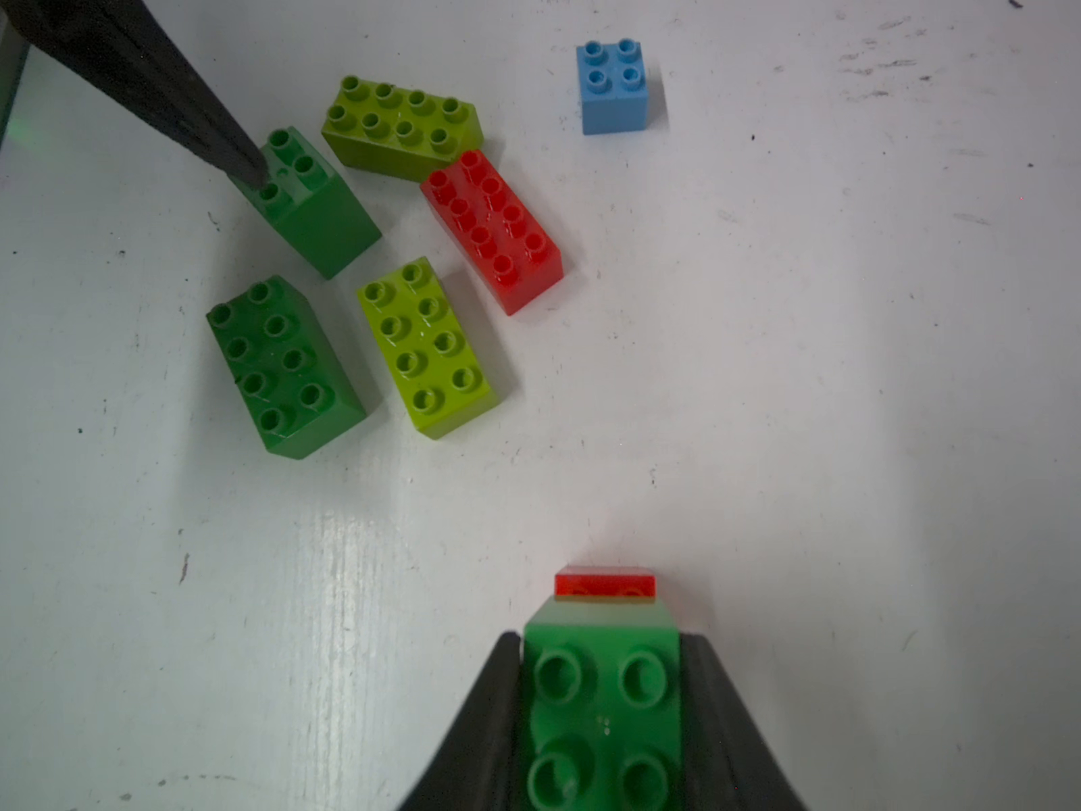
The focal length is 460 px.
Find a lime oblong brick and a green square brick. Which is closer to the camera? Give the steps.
Lime oblong brick: at (426, 347), depth ≈ 18.2 cm
Green square brick: at (602, 717), depth ≈ 8.3 cm
Depths: 8.3 < 18.2
Closer to the camera: green square brick
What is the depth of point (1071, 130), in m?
0.237
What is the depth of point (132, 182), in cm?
22.0
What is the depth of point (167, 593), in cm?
17.5
